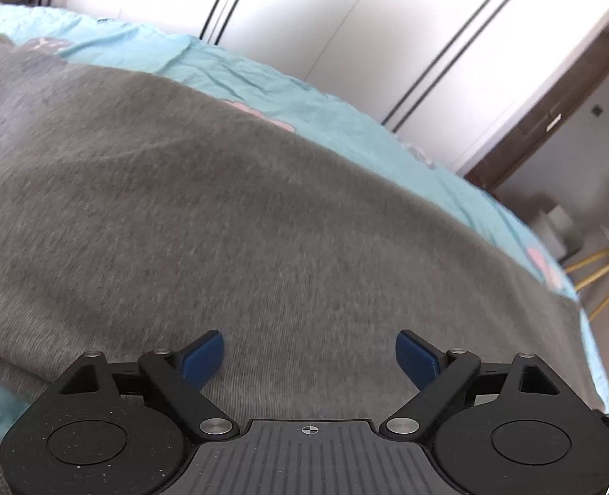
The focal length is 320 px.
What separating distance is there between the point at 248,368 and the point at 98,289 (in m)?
0.091

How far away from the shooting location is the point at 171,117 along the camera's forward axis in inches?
8.30

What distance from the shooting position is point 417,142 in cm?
128.8

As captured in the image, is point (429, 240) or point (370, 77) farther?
point (370, 77)

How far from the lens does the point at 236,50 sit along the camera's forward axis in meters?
1.019

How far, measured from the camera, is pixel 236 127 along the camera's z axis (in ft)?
0.782

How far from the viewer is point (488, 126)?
119.4 cm

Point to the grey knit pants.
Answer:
(231, 215)

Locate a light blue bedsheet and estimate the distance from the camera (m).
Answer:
[240, 72], 0.390 m

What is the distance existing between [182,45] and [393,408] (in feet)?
1.649

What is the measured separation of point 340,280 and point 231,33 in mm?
1140

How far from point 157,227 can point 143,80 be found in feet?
0.473

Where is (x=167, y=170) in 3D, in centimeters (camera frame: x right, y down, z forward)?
(-9.0, -5.1, 19.1)

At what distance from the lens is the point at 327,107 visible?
0.440 meters

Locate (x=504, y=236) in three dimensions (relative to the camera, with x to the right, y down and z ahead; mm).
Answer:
(358, -23, 486)

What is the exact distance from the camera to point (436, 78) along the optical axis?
105.5 centimetres

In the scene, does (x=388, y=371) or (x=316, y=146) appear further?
(x=316, y=146)

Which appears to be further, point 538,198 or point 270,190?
point 538,198

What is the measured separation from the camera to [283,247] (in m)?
0.217
